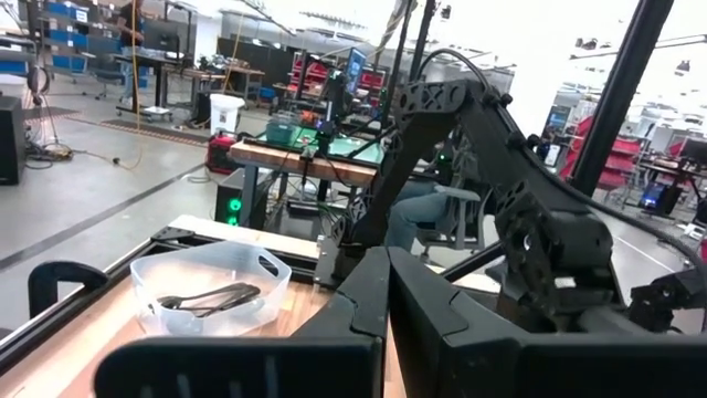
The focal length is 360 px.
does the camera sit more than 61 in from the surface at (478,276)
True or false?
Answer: false
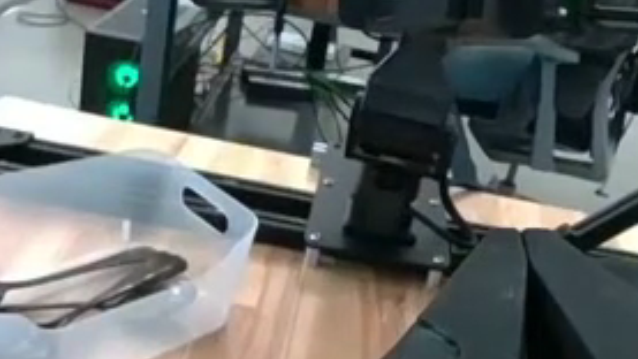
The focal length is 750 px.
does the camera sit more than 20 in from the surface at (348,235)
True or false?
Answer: true
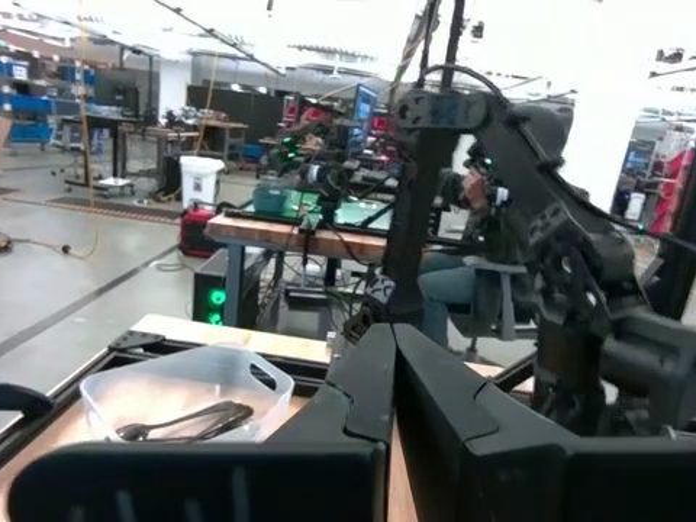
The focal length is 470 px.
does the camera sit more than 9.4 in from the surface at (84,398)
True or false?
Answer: true
